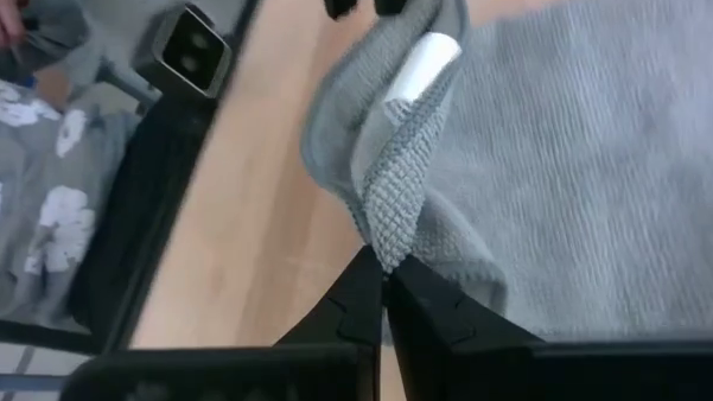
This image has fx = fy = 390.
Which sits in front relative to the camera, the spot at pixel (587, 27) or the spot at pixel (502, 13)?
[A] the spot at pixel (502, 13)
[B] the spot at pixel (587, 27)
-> [B] the spot at pixel (587, 27)
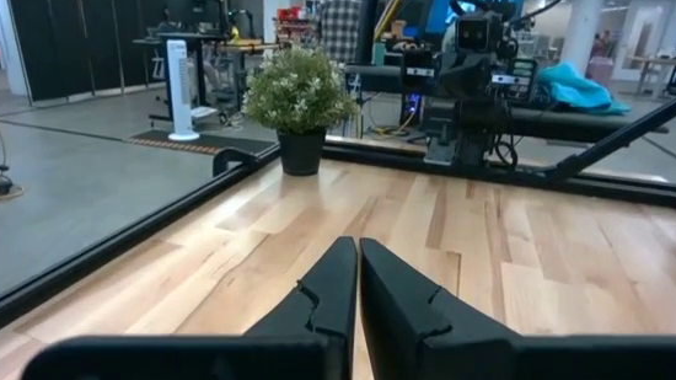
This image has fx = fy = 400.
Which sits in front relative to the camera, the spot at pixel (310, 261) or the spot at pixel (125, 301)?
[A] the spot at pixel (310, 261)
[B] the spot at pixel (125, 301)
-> [B] the spot at pixel (125, 301)
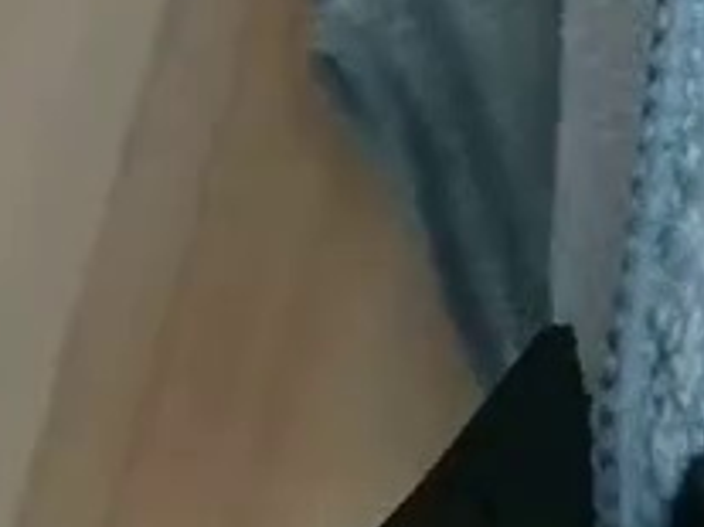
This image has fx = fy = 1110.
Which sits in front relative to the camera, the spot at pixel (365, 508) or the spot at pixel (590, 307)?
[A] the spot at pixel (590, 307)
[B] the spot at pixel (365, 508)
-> [A] the spot at pixel (590, 307)
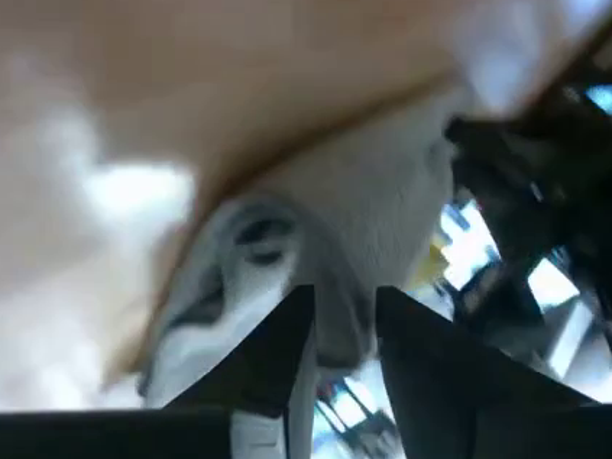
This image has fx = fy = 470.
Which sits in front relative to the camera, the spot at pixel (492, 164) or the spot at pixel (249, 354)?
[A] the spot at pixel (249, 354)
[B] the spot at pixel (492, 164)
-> [A] the spot at pixel (249, 354)
